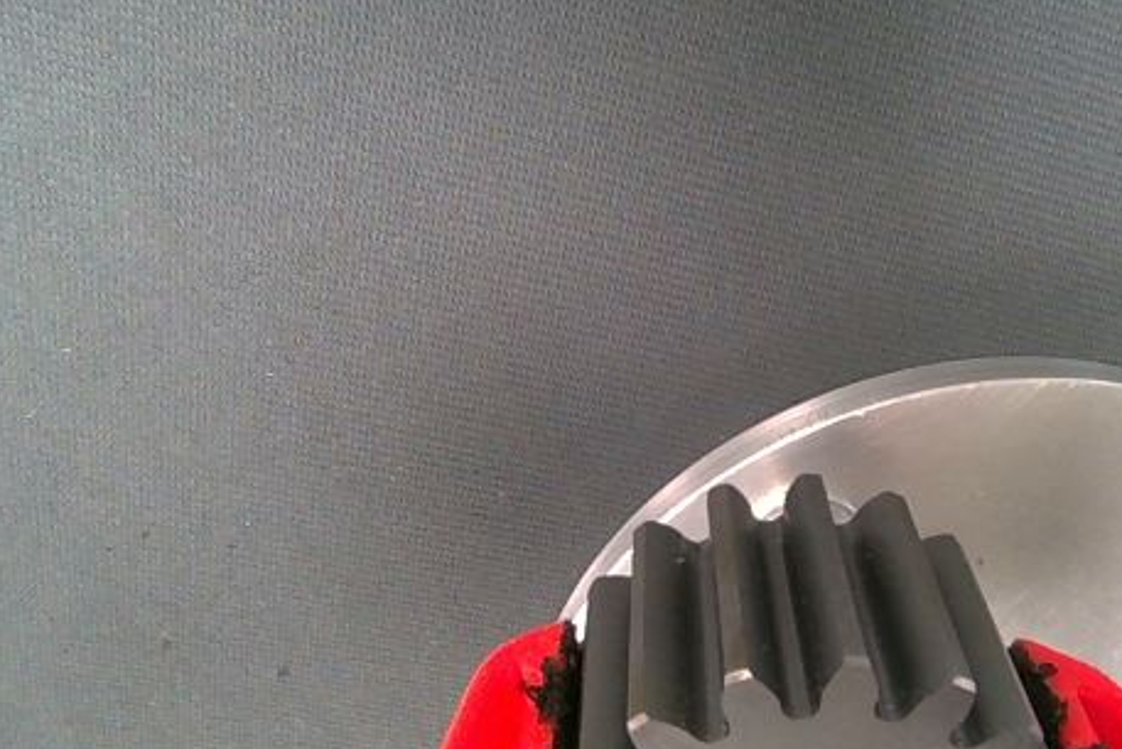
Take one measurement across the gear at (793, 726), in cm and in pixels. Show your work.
True span ≈ 3.7 cm
Edge pixels: (580, 722), (1039, 731)
Span in the image = sqrt((1039 - 580)^2 + (731 - 722)^2) = 459 px
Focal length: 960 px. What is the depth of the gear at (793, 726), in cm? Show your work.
Depth = focal length * true span / span in the image = 960 * 3.7 / 459 = 7.7 cm
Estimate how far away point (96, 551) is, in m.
0.126
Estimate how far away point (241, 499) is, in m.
0.125
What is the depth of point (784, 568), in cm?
8.5
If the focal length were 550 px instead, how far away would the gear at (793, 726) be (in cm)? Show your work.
Depth = focal length * true span / span in the image = 550 * 3.7 / 459 = 4.4 cm
